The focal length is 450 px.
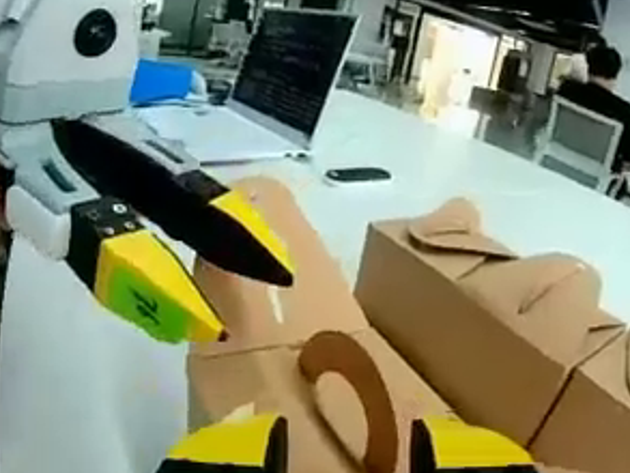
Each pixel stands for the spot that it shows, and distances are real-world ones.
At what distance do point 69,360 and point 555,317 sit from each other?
1.015 feet

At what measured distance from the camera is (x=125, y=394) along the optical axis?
0.25 metres

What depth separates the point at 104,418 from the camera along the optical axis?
23.2 centimetres

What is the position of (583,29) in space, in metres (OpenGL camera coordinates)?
(3.255, 2.510, -4.378)

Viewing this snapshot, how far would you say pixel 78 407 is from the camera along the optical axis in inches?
9.16

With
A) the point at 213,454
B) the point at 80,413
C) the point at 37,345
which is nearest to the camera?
the point at 213,454

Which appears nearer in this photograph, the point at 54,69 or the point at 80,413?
the point at 54,69

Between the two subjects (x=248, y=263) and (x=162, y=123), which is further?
(x=162, y=123)

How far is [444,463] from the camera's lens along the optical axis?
8.3 cm

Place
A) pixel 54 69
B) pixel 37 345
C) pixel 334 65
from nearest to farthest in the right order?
pixel 54 69 < pixel 37 345 < pixel 334 65

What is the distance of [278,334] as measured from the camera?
0.20m

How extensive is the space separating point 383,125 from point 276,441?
1123 millimetres

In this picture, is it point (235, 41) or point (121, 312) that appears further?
point (235, 41)

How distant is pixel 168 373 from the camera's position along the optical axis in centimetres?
27.8

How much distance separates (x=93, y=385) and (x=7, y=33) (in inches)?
8.17

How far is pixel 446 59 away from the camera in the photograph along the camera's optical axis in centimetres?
511.5

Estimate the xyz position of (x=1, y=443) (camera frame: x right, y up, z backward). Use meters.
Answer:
(-0.178, -0.119, -0.190)

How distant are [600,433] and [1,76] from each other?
342mm

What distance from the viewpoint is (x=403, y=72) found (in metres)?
5.32

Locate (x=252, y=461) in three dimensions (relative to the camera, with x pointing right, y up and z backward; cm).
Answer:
(-1.3, -4.6, -8.4)

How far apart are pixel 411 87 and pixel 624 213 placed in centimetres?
484.9

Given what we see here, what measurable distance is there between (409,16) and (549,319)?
5.76 m

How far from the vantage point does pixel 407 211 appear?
24.23 inches
